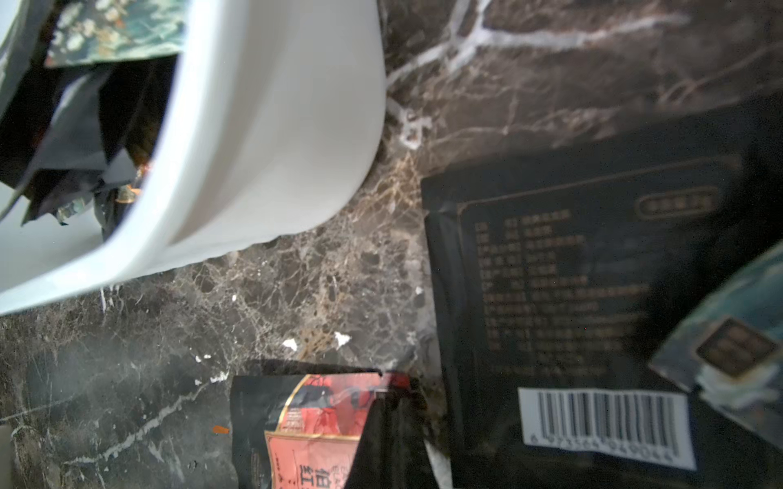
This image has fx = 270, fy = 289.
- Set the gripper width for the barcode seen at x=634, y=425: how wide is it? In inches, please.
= 0.6
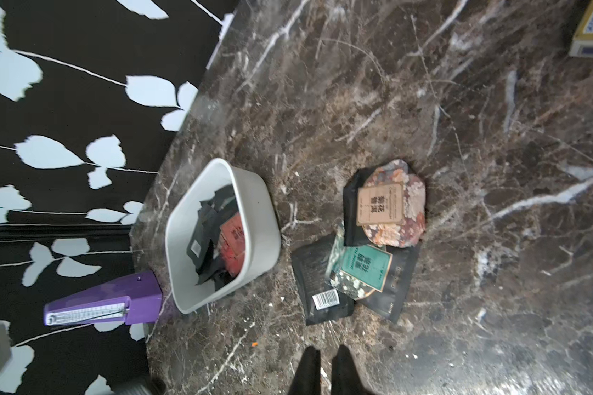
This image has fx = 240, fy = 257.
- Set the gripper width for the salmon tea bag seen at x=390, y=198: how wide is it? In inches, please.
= 2.6
